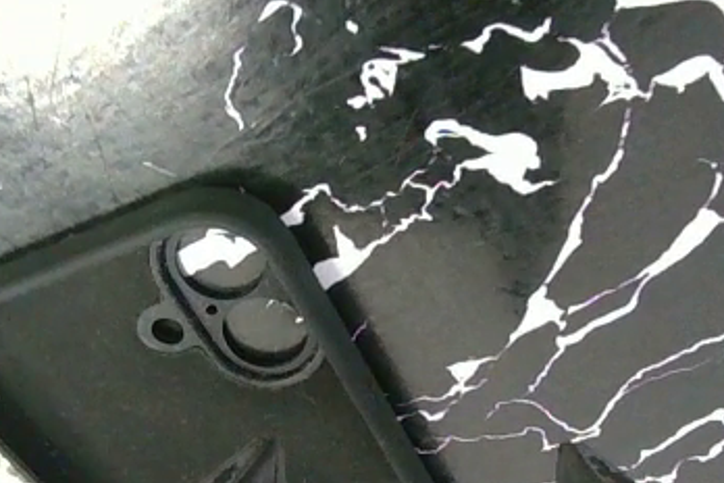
Let me know the depth of the phone seen at x=88, y=388. Measure in cm. -> 17.0 centimetres
Are the gripper and the phone seen at x=88, y=388 aligned to within 4 centimetres? -> no
